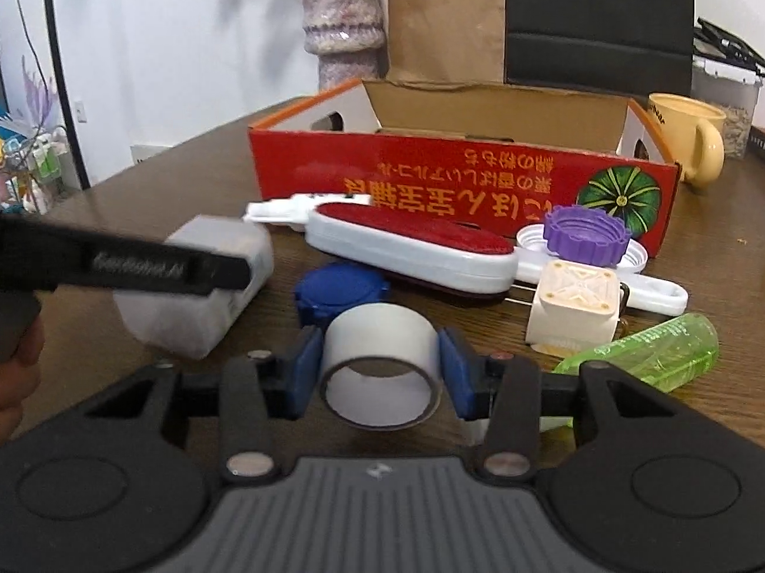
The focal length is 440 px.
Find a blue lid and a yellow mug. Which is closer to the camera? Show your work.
Blue lid: pixel (342, 294), depth ≈ 23.0 cm
Yellow mug: pixel (686, 144), depth ≈ 36.2 cm
Compare the depths: 23.0 < 36.2
Closer: blue lid
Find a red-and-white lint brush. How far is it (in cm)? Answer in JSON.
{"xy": [410, 244], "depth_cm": 23.3}
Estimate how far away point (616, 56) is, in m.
0.47
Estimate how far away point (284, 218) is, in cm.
31.7
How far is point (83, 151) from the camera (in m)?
1.48
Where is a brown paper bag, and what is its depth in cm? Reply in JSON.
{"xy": [445, 15], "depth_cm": 59.3}
